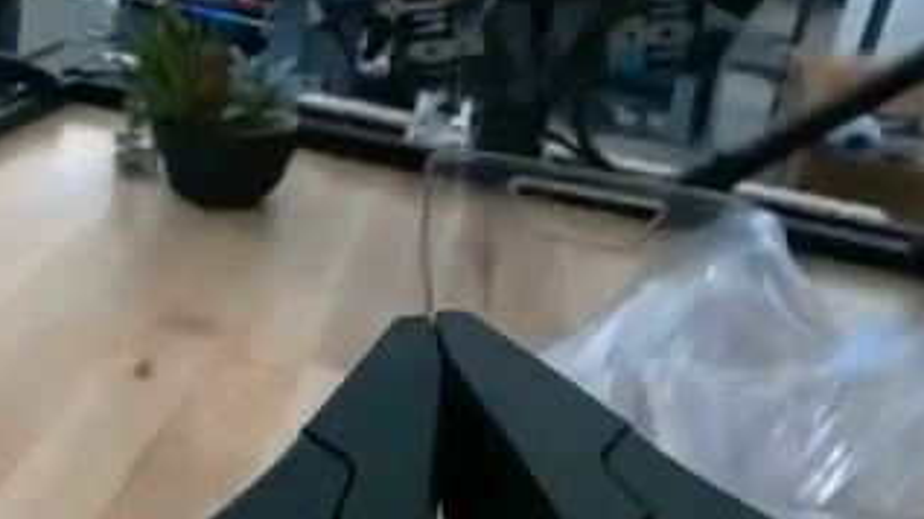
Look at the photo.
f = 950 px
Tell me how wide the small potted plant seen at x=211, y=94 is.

92 mm

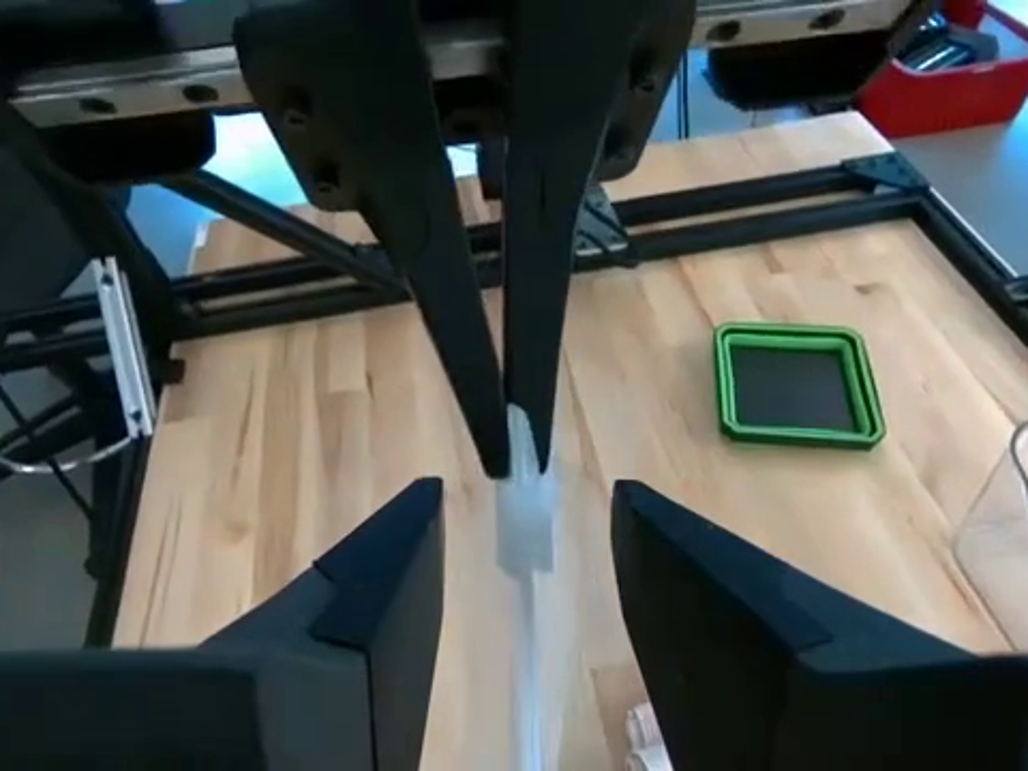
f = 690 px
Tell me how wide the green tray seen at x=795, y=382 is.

115 mm

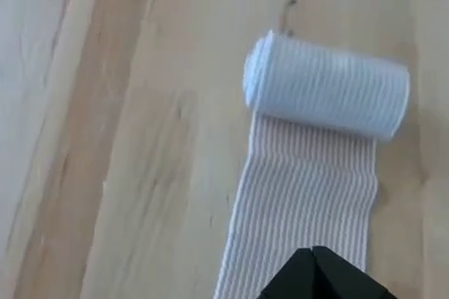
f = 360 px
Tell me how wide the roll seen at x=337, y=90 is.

41 mm

